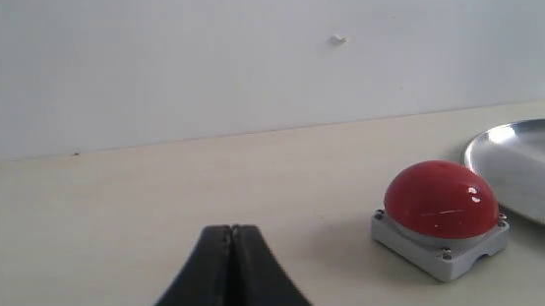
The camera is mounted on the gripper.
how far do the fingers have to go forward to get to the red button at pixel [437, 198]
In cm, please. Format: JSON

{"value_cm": 25.6}

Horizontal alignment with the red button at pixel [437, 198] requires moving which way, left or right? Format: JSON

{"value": "right"}

